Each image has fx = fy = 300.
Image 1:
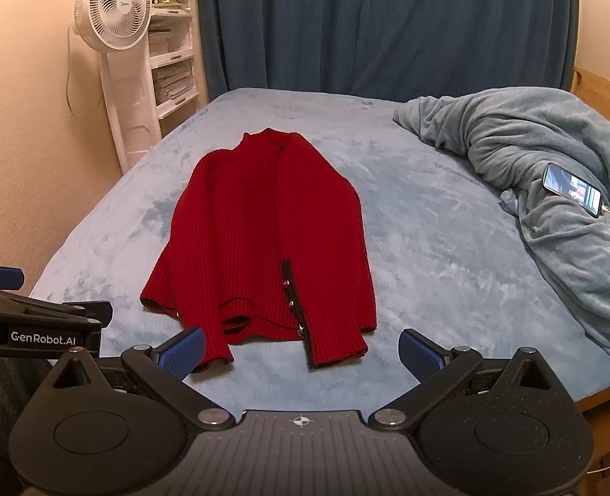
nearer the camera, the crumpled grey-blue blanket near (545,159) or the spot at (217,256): The spot at (217,256).
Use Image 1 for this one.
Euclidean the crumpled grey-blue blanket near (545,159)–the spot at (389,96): 1027 millimeters.
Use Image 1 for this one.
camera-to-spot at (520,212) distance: 577 millimeters.
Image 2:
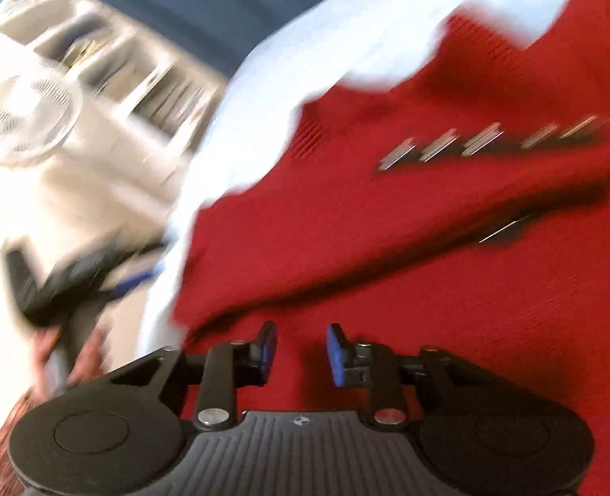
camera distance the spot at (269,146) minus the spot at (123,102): -271 millimeters.
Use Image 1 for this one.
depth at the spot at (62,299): 360 millimeters.
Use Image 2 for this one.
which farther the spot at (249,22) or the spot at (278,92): The spot at (249,22).
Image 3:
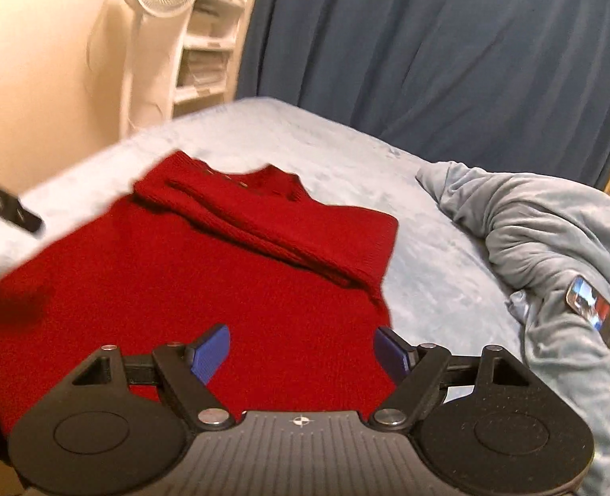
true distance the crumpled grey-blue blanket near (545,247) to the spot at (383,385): 512 millimeters.
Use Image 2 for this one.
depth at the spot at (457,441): 44 millimeters.
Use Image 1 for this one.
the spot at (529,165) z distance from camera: 540 millimeters.
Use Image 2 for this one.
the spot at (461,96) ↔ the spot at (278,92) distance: 515 millimeters.
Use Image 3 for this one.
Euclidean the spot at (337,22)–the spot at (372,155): 671 millimeters.
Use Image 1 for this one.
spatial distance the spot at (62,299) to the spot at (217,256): 283 millimeters.
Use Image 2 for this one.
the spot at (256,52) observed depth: 1014 millimeters.
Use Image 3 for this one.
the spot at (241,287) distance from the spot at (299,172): 462 millimeters.
